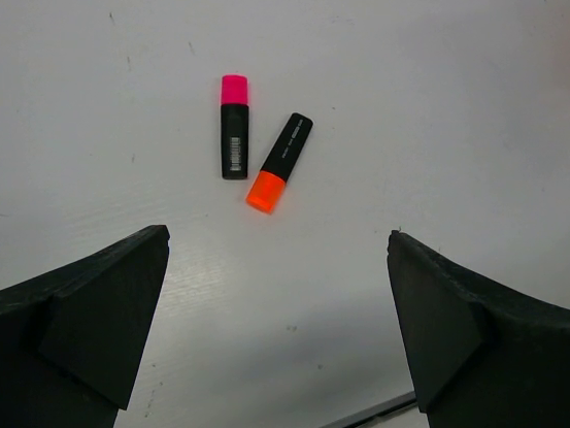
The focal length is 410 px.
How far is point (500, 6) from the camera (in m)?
0.50
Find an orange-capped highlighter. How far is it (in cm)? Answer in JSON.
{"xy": [267, 189], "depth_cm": 36.9}
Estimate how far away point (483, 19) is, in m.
0.49
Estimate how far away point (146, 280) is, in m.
0.13
